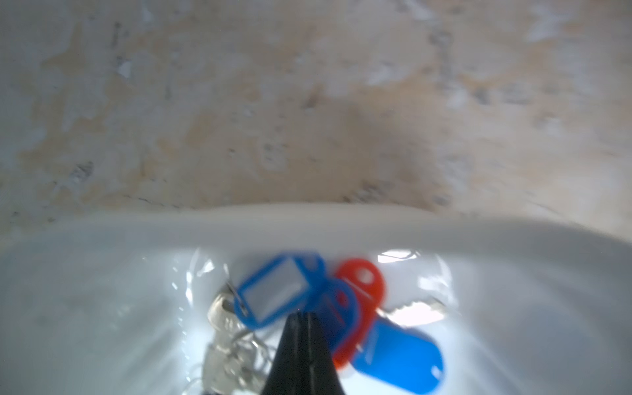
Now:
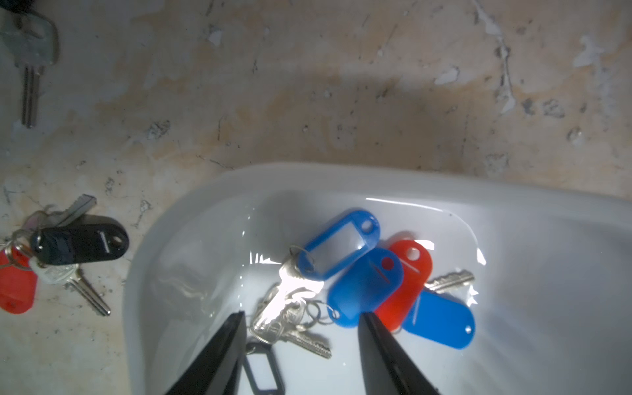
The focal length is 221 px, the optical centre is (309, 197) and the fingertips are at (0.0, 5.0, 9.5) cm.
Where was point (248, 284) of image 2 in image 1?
[194, 331]
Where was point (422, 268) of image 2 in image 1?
[375, 291]
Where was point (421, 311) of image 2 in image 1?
[376, 348]
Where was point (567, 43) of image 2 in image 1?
[516, 16]
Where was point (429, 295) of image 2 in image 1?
[386, 327]
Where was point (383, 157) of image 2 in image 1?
[321, 174]
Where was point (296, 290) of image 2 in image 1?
[241, 333]
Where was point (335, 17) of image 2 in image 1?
[245, 28]
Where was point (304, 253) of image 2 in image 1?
[238, 297]
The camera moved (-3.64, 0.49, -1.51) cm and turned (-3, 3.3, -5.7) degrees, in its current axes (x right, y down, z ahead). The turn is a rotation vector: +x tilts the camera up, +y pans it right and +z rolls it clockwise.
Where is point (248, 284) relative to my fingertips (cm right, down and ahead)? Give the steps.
Match in image 1: (194, 331)
Lens distortion: small
Corrected for the turn = (194, 331) rotated by (3, -3.3, 5.7) degrees = (169, 307)
Disparity in x = 169 - 248 = -79 px
Pixels from centre = 169 - 309 = -140 px
Depth = (focal length * move right - pixels from centre * move ahead) / disparity = (221 * (-3.64) - (-140) * (-1.51)) / (-79) = (-804.44 - 211.4) / (-79) = -1015.84 / (-79) = 12.9 cm
Right of the camera ~ -3.5 cm
Down from the camera ~ 4.7 cm
Offset = (right, down, depth) - fingertips = (-3.5, 4.7, 12.9) - (0.0, 5.0, 9.5) = (-3.5, -0.3, 3.4) cm
Between the fingers? no
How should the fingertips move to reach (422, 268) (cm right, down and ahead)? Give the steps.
Match in image 1: (375, 291)
Lens distortion: small
Corrected for the turn = (375, 291) rotated by (3, -3.3, 5.7) degrees = (351, 282)
Disparity in x = 351 - 422 = -71 px
Pixels from centre = 351 - 309 = 42 px
Depth = (focal length * move right - pixels from centre * move ahead) / disparity = (221 * (-3.64) - 42 * (-1.51)) / (-71) = (-804.44 - (-63.42)) / (-71) = -741.02 / (-71) = 10.4 cm
Right of the camera ~ 5.4 cm
Down from the camera ~ 3.1 cm
Offset = (right, down, depth) - fingertips = (5.4, 3.1, 10.4) - (0.0, 5.0, 9.5) = (5.4, -1.9, 0.9) cm
Between the fingers? no
